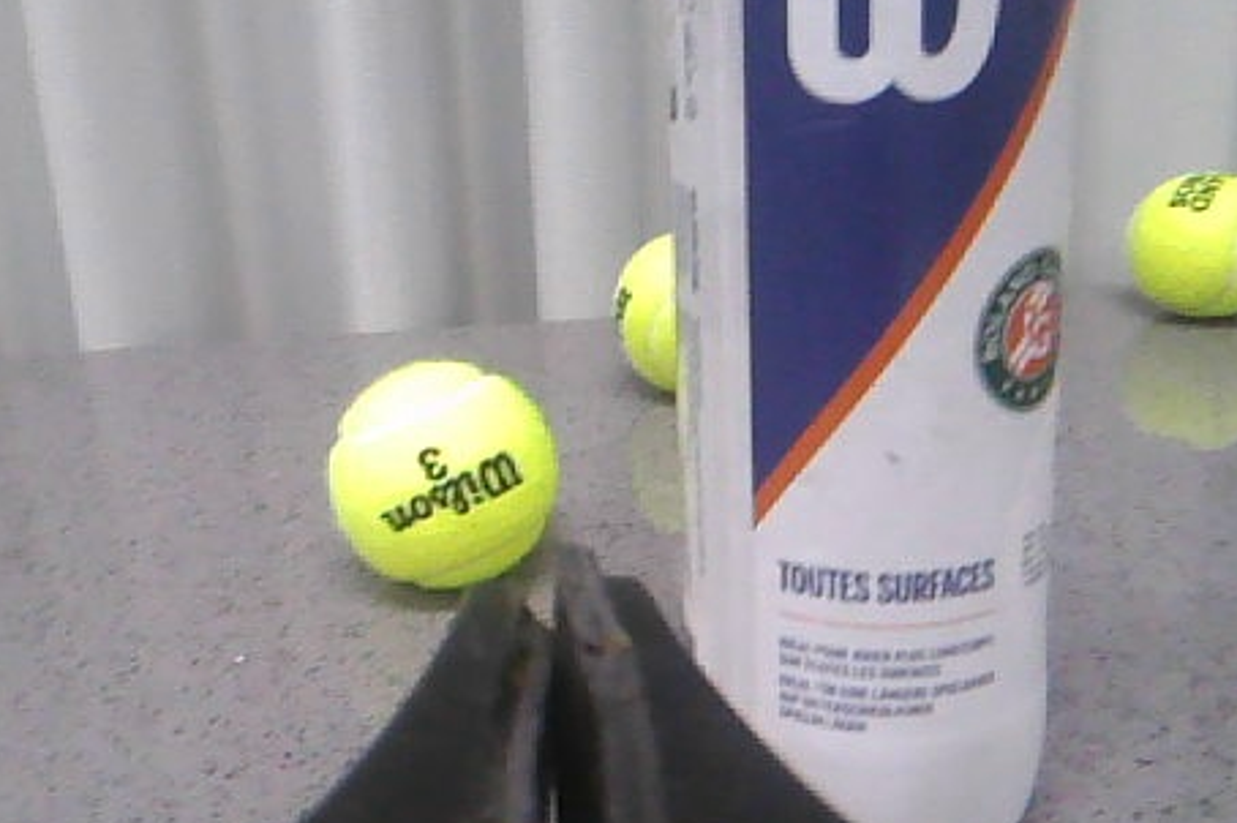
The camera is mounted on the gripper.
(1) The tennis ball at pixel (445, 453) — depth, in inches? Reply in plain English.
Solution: In camera coordinates, the tennis ball at pixel (445, 453) has a depth of 14.7 inches.
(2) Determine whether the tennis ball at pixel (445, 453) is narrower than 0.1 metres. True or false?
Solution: true
